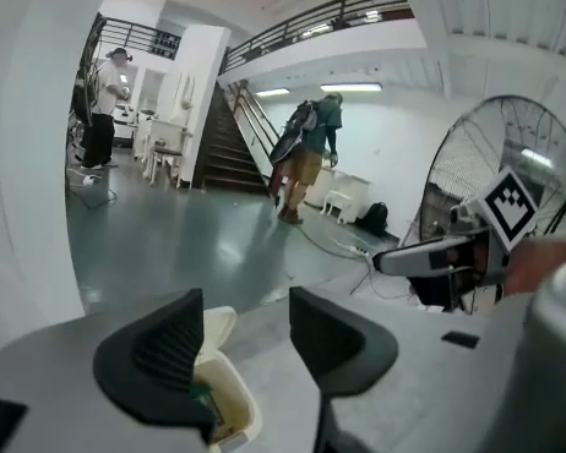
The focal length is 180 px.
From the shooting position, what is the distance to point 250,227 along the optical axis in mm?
1683

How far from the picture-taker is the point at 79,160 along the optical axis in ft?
5.059

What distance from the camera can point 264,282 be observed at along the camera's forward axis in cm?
101.8

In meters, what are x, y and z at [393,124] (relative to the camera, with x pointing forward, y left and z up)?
(2.903, -2.126, 1.780)

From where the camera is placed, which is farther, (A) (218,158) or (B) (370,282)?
(A) (218,158)

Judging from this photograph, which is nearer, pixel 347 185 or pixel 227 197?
pixel 227 197

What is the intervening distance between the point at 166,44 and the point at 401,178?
8.316 meters

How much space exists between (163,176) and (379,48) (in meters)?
3.630

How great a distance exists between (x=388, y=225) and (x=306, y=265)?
8.031 feet

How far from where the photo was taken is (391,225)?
3.095 metres

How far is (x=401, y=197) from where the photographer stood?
2.973 meters

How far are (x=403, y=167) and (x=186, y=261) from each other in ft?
11.518

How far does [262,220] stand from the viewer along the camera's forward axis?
6.387 feet

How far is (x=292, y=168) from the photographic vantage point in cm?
208.7

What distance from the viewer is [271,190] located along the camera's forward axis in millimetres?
3234

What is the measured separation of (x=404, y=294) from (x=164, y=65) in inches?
335.37

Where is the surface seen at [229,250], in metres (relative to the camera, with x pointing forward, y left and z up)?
(1.199, 0.352, -0.167)

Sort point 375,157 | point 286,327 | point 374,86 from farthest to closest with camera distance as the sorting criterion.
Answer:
point 375,157
point 374,86
point 286,327

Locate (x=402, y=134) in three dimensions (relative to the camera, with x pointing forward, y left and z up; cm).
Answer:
(283.0, -220.5, 154.6)

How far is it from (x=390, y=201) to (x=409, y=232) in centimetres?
67.7

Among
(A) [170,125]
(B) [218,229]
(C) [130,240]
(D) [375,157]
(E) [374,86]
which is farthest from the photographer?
(D) [375,157]

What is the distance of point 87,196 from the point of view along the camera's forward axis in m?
0.993
